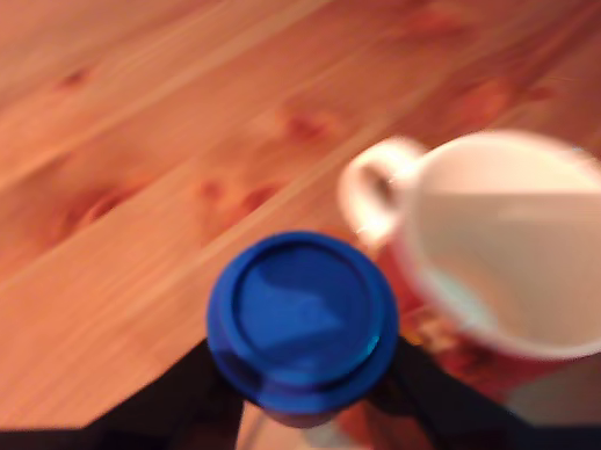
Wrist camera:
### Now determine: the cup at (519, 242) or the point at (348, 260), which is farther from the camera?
the cup at (519, 242)

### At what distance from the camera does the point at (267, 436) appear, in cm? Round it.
about 21cm

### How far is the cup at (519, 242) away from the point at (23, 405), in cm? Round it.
about 21cm

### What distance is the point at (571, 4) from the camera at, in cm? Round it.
about 38cm

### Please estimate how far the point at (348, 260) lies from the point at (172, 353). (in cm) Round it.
about 14cm

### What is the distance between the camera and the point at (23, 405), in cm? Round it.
about 20cm

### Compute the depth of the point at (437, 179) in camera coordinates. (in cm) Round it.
about 19cm

